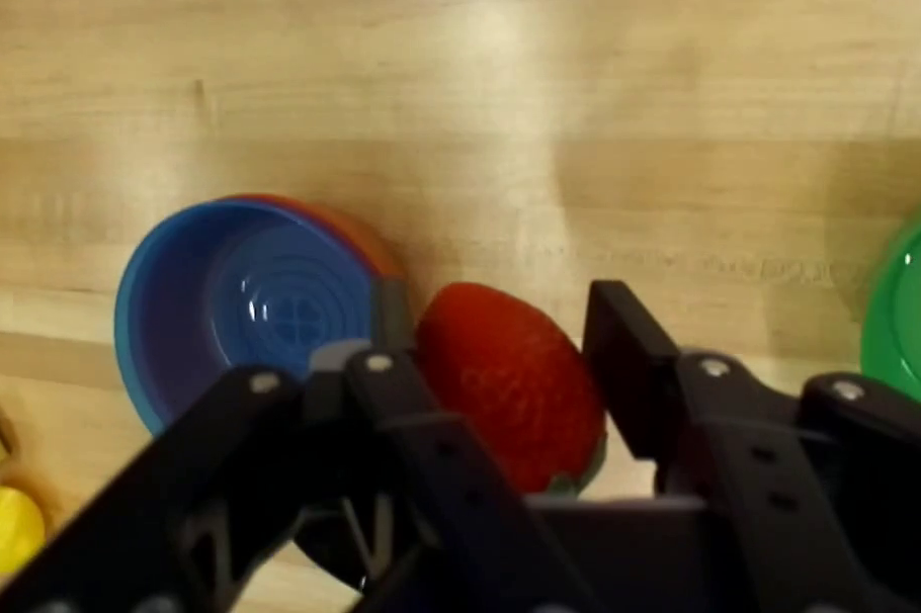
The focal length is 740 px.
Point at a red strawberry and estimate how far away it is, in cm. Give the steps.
Position in the image: (503, 366)
Endpoints: (437, 294), (588, 465)
Size in pixels = sqrt((588 - 437)^2 + (465 - 294)^2) = 228 px
Physical size ≈ 4.9 cm
Depth = focal length * physical size / size in pixels = 740 * 4.9 / 228 = 15.9 cm
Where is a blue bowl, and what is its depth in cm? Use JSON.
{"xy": [246, 287], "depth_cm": 31.7}
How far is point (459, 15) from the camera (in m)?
0.281
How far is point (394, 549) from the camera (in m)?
0.101
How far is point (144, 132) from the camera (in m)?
0.342
